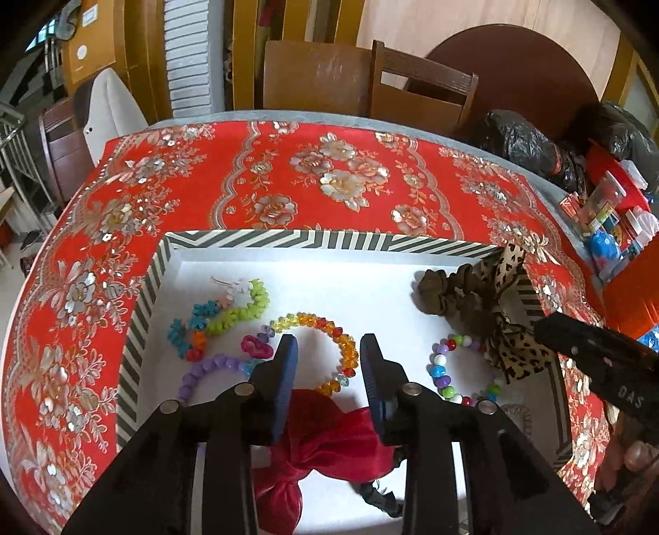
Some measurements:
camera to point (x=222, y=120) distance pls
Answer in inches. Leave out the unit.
13.5
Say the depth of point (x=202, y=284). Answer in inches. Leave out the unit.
7.3
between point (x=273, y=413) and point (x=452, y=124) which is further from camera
point (x=452, y=124)
